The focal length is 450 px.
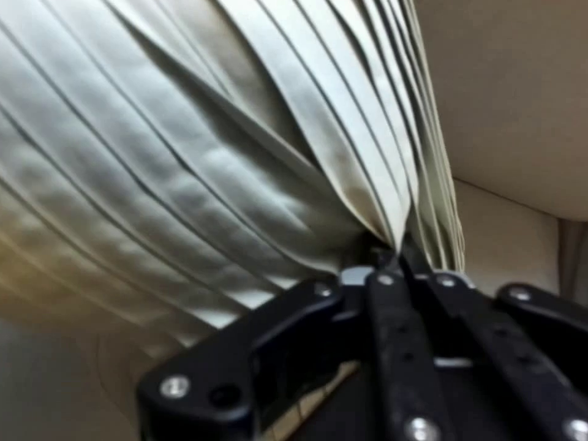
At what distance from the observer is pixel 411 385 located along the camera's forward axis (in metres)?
0.08

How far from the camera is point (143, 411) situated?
0.264 feet

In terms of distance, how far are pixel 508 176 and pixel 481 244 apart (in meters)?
0.10

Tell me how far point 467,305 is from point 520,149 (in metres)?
0.47

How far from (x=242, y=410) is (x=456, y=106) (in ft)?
1.42

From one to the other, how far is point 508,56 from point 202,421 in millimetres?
398

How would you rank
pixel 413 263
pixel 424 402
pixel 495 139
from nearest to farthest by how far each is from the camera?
pixel 424 402 → pixel 413 263 → pixel 495 139

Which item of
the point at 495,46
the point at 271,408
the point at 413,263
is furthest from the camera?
the point at 495,46

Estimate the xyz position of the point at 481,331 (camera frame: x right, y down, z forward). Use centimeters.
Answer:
(4.1, 2.4, 9.7)

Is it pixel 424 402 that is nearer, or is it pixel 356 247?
pixel 424 402

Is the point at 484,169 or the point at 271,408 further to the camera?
the point at 484,169

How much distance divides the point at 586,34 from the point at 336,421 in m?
0.39

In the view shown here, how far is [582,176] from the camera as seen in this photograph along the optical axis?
559 mm

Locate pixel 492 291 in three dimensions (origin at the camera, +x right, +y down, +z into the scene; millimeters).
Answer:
(273, 98, 613)

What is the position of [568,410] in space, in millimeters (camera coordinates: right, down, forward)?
(44, 31, 72)

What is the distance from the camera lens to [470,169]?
0.58 meters

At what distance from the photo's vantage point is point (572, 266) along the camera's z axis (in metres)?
0.71

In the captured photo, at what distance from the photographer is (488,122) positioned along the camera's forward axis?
473mm

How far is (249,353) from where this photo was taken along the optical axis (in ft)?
0.31

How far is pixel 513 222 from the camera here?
65.9cm

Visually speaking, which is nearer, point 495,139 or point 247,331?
point 247,331

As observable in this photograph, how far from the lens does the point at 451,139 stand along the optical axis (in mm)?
513

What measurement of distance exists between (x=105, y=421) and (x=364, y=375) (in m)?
0.36
